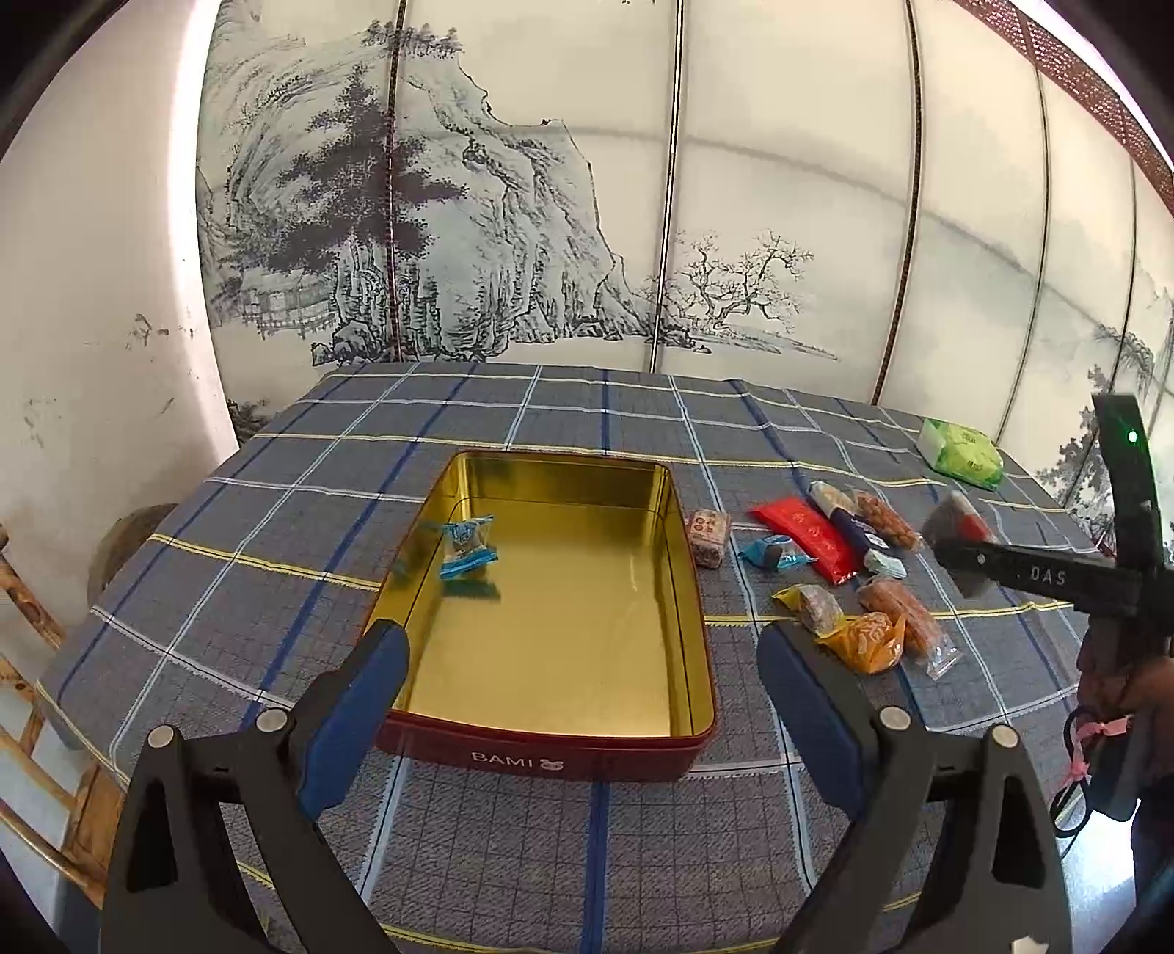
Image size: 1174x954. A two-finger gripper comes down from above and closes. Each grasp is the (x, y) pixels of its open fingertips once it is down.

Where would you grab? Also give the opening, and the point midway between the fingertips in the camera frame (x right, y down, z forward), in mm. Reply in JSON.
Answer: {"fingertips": [[743, 538], [810, 581]], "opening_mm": 68, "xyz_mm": [154, 48, 336]}

